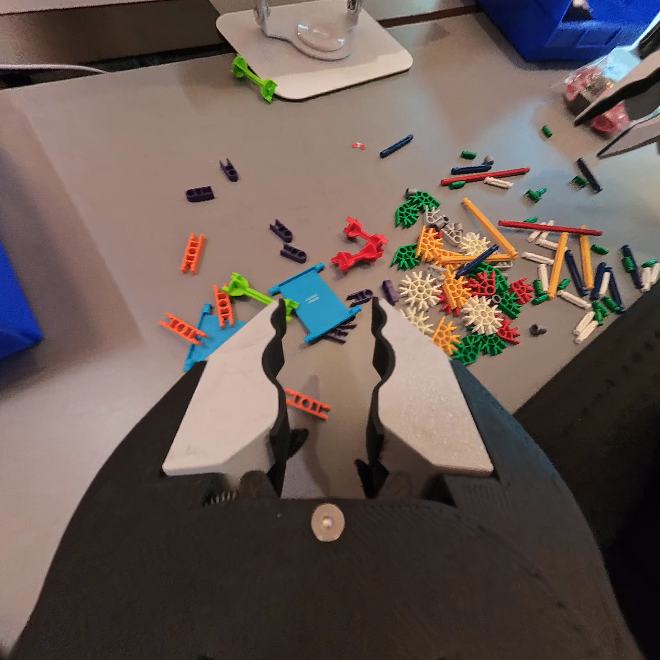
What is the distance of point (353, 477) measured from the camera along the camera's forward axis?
19.8 cm

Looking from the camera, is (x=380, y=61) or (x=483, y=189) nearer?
(x=483, y=189)

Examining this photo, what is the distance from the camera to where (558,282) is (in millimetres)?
295

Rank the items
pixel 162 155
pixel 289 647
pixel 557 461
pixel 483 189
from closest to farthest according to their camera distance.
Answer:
pixel 289 647
pixel 557 461
pixel 162 155
pixel 483 189

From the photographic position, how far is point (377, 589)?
0.136 feet

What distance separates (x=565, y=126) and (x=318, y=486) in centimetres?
57.1

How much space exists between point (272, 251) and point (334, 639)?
0.808ft

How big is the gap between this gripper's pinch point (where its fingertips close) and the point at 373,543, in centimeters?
11.7

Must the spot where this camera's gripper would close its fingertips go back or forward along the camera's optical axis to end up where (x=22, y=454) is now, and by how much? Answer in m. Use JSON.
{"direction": "forward", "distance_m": 0.020}

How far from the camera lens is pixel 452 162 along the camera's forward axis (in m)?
0.33

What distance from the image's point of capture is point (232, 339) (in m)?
0.10

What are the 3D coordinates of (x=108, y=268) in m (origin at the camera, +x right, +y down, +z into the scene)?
(-0.176, -0.048, 0.220)

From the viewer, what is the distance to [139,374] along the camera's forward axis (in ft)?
0.65

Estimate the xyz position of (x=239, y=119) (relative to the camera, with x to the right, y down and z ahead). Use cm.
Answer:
(-9.8, -22.6, 29.8)

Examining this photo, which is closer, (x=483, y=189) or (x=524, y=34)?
(x=483, y=189)

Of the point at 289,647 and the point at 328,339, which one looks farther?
the point at 328,339

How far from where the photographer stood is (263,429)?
0.228 feet

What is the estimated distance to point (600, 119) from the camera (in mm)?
396

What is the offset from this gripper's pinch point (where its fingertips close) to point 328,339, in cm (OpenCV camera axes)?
(-0.2, 2.3, 7.8)

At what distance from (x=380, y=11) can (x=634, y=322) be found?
550 millimetres

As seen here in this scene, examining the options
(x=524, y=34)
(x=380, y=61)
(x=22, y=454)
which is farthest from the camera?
(x=524, y=34)

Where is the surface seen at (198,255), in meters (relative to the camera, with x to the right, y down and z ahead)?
(-0.110, -0.063, 0.232)

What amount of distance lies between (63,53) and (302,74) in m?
0.25

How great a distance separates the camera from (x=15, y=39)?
0.28 m

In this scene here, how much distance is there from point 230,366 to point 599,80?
615mm

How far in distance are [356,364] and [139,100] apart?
13.61 inches

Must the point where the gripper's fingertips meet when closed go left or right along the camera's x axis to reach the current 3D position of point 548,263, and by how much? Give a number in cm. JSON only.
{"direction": "right", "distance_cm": 23.3}
